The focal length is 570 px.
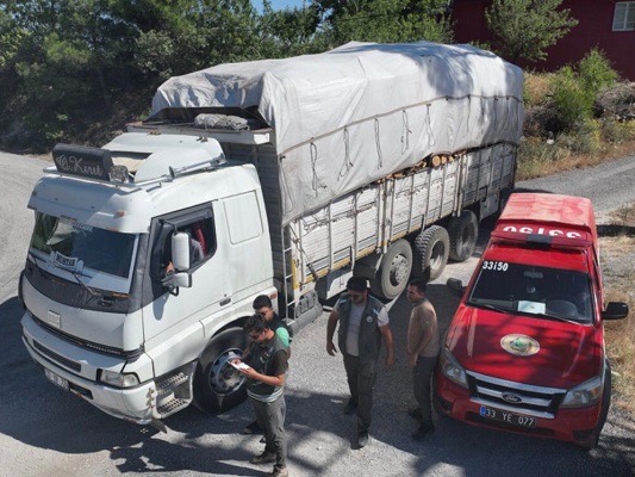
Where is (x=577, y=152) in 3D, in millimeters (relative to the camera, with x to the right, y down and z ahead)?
(8733, -2905, 19277)

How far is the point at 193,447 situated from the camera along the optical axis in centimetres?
569

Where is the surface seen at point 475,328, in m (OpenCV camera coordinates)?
(1.65, 0.94, 5.96)

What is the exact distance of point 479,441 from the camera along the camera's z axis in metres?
5.75

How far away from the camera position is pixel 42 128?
76.0ft

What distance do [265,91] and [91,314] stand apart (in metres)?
3.00

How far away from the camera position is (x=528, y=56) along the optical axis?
2280 cm

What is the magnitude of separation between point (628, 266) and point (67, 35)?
2178 centimetres

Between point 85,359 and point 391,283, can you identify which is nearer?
point 85,359

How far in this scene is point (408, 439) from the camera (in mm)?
5783

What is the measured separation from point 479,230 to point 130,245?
9484mm

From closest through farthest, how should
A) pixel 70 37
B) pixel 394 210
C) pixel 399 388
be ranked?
pixel 399 388, pixel 394 210, pixel 70 37

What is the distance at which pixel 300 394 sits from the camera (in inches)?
259

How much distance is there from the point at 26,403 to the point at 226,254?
295cm

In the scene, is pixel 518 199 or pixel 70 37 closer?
pixel 518 199

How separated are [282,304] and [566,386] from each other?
3167 mm

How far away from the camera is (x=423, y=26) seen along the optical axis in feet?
75.3

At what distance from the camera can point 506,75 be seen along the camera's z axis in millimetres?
11294

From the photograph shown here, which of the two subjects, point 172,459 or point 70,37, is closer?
point 172,459

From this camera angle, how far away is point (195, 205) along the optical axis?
18.4 ft

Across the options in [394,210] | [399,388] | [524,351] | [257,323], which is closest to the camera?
[257,323]

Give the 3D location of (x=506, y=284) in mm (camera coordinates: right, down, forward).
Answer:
(2142, 519, 6471)

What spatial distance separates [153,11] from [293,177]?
56.9ft
